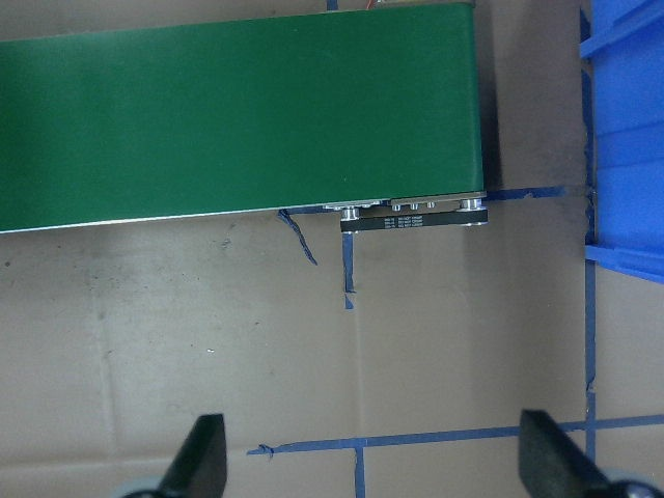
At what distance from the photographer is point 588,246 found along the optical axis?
465 millimetres

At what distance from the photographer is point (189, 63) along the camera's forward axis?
383mm

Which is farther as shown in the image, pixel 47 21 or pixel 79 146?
pixel 47 21

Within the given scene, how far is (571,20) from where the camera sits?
453mm

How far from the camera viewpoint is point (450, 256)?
0.473m

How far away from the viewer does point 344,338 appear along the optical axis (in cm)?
47.9

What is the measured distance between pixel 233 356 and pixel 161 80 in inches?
10.29

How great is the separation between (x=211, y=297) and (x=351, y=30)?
27.3cm

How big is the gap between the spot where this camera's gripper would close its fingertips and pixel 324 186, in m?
0.258

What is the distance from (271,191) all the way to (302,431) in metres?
0.250

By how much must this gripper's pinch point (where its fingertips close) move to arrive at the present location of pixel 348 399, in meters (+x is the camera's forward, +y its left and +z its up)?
(0.325, -0.002, -0.094)

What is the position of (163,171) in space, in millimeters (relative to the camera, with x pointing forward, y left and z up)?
(390, 138, 62)

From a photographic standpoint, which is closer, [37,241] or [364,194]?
[364,194]

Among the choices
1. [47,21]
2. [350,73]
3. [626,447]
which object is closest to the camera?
[350,73]

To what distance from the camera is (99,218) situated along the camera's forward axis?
1.284 ft

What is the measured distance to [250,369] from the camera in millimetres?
480

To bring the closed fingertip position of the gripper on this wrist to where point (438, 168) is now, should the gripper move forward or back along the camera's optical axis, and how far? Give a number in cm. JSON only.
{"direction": "forward", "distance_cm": 23.3}

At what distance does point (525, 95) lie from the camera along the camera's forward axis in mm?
459

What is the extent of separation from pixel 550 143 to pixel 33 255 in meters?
0.509

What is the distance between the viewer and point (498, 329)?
0.481 meters

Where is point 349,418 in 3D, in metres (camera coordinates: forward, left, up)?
(0.486, -0.015, -0.171)

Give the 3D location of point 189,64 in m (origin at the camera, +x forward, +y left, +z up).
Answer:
(0.384, 0.115, 0.147)

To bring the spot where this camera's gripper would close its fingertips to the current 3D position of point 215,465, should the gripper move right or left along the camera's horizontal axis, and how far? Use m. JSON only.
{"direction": "left", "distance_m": 0.045}

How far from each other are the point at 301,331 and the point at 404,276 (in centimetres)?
11.5

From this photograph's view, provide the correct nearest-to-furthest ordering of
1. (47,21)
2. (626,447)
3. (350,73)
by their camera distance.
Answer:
1. (350,73)
2. (47,21)
3. (626,447)

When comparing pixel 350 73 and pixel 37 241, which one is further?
pixel 37 241

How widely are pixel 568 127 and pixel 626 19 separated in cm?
10.4
